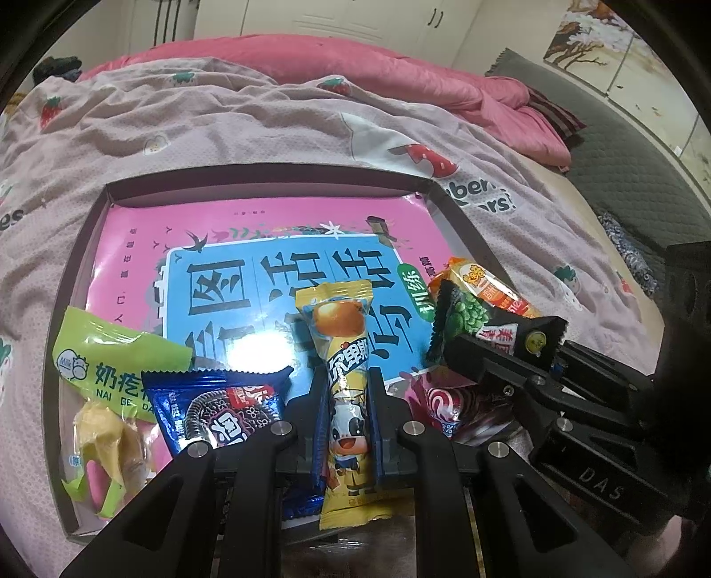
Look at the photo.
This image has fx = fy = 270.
Measured from the camera, the spot at (549, 158) is 840 mm away.
Seen from the camera, of the spot at (298, 151) and the spot at (578, 362) the further one is the spot at (298, 151).
The distance from the camera to the spot at (340, 116) is 271 mm.
Of the spot at (175, 192) and the spot at (403, 122), the one sitting further away is the spot at (403, 122).
